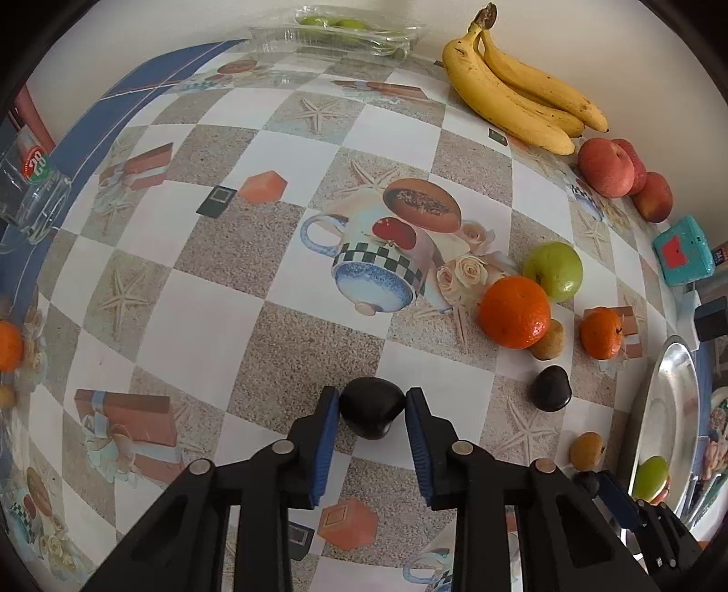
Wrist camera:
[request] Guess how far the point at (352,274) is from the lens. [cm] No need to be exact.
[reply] 15 cm.
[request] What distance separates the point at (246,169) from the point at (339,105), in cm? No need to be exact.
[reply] 10 cm.
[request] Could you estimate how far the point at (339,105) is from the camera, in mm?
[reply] 182 mm.
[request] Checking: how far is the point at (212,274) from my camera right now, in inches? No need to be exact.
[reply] 5 in.
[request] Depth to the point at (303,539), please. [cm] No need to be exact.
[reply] 11 cm.
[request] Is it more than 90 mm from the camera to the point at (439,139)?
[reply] Yes.
